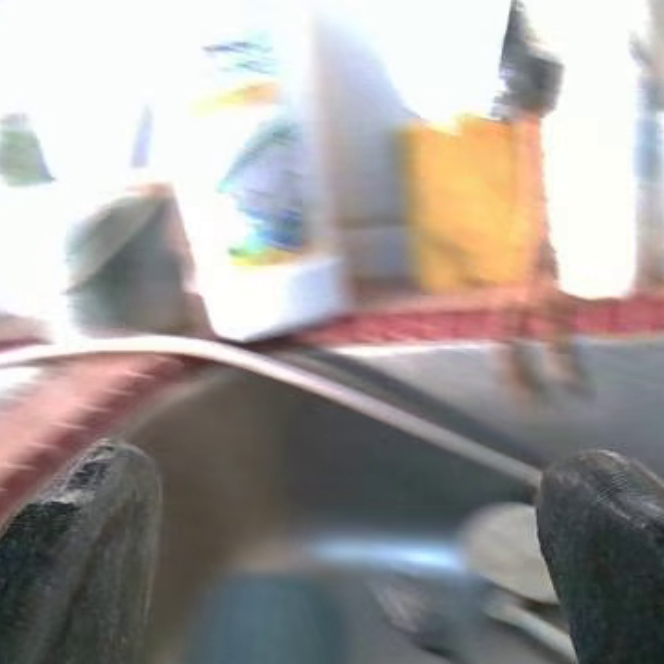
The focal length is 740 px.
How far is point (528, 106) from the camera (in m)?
0.342
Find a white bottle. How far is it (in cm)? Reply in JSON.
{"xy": [242, 115], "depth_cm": 37.6}
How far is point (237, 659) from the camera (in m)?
0.331
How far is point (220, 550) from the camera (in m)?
0.451
